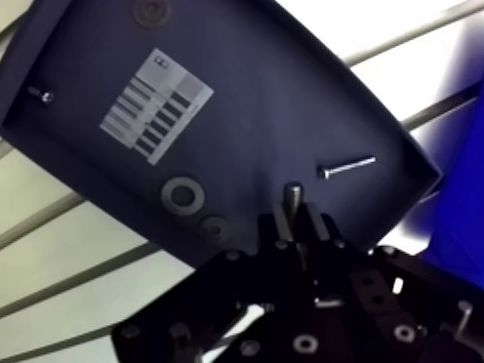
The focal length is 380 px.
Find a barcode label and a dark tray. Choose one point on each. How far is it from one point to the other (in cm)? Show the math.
Barcode label: at (164, 96), depth ≈ 17.9 cm
Dark tray: at (290, 118), depth ≈ 18.7 cm
Gap in the image plane ≈ 6.4 cm
Depth gap = 18.7 − 17.9 = 0.8 cm
Distance = √(gap in the image plane² + depth gap²) = √(6.4² + 0.8²) = 6.4 cm
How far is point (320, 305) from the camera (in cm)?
10.2
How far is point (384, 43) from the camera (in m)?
0.181
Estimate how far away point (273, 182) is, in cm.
20.2
